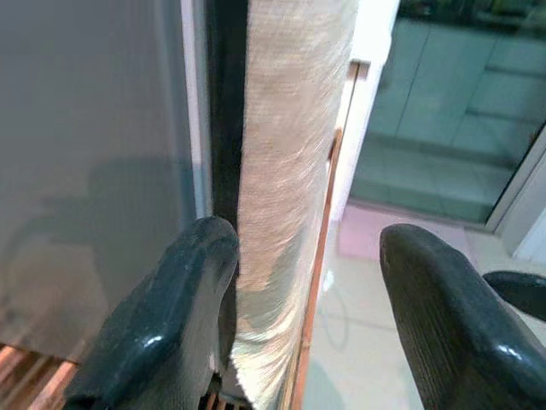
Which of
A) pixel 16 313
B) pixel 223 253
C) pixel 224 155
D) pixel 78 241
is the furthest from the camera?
pixel 16 313

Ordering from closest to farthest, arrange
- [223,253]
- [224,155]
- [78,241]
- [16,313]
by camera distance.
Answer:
[223,253], [224,155], [78,241], [16,313]

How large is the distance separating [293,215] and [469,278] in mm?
83

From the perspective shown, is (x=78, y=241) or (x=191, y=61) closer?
(x=191, y=61)

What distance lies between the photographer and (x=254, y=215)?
0.138 metres

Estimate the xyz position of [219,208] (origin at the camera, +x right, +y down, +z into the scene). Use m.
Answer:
(-0.022, 0.001, 0.135)

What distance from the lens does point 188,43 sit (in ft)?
0.320

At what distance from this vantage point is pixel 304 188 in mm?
139

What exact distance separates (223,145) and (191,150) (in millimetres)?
11

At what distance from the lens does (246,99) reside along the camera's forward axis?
0.111 metres

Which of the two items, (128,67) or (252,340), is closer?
(128,67)

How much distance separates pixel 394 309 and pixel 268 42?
0.274 feet

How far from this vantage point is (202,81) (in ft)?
0.342

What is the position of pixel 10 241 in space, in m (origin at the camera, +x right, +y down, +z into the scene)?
(-0.134, 0.018, 0.174)

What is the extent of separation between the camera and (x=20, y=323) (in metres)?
0.233

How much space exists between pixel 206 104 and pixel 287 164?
37mm

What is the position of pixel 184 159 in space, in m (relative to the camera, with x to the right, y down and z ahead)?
(-0.031, -0.016, 0.120)

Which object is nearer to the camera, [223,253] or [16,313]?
[223,253]

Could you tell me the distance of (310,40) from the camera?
0.106 meters

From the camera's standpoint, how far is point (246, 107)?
0.112m

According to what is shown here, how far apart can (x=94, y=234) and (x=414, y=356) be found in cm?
13.8

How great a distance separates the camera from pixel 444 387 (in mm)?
64

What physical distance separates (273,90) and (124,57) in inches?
1.80
